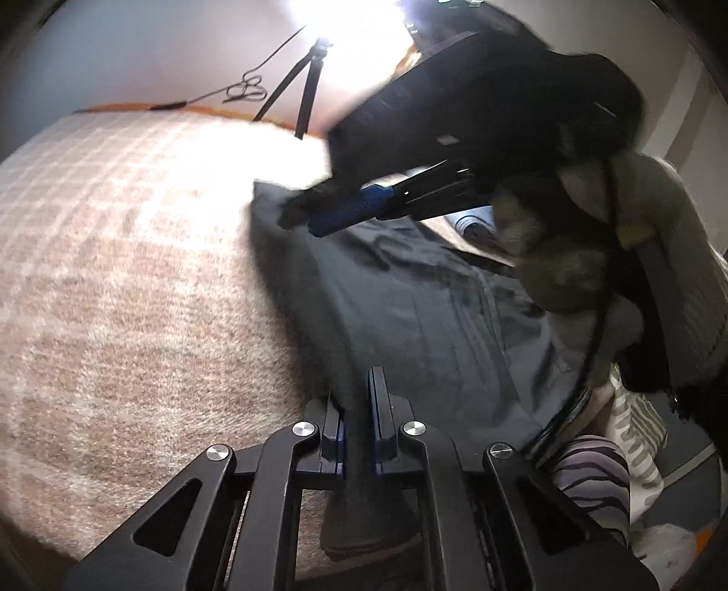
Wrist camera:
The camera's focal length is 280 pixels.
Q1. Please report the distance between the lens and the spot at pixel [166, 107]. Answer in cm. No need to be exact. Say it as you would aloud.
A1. Thirty-two centimetres

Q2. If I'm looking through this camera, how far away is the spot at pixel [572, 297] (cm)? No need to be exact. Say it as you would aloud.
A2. Nine centimetres

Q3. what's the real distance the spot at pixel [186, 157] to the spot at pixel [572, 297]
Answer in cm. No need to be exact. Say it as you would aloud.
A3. Thirty-six centimetres

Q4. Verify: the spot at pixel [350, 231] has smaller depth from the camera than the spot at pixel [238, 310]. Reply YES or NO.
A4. NO

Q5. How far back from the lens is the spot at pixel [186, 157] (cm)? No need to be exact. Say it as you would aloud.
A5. Twenty-five centimetres

